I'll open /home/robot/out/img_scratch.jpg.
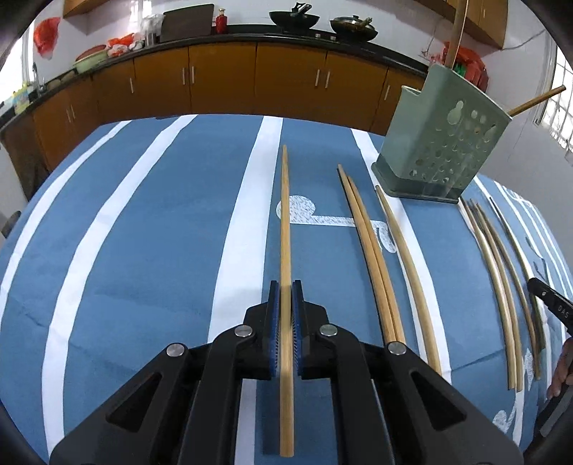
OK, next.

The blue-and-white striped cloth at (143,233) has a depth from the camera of 0.143 meters.
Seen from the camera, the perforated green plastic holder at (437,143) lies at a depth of 0.157 meters.
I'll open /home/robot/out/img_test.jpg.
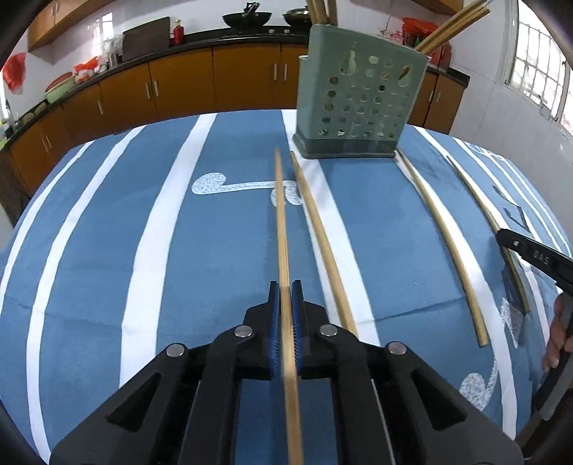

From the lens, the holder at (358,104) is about 0.185 meters away.
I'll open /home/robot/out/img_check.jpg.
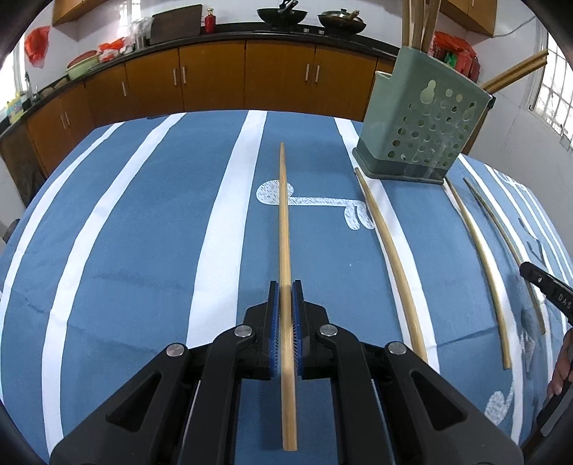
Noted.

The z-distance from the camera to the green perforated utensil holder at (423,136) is 0.177 meters.
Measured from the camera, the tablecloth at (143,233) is 0.146 meters away.
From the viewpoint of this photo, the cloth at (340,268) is 0.145 meters away.
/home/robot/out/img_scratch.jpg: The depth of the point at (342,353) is 0.065 meters.
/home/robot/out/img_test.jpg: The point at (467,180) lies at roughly 0.246 meters from the camera.
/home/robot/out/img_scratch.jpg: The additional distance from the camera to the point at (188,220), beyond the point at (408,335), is 0.039 meters.
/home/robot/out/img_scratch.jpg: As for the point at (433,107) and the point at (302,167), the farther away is the point at (302,167).
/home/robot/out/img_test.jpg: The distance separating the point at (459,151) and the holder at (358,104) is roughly 0.302 meters.
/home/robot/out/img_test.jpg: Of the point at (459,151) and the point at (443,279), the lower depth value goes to the point at (443,279).
